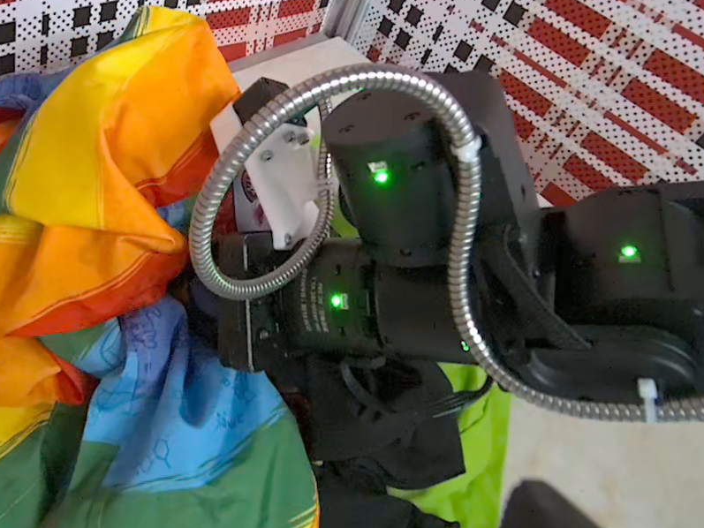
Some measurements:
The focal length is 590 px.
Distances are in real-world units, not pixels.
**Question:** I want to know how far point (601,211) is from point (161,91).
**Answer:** 21.8 centimetres

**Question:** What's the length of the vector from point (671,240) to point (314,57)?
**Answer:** 58.2 centimetres

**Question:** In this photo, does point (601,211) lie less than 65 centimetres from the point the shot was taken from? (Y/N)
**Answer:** Y

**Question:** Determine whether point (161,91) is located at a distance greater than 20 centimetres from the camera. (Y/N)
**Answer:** Y

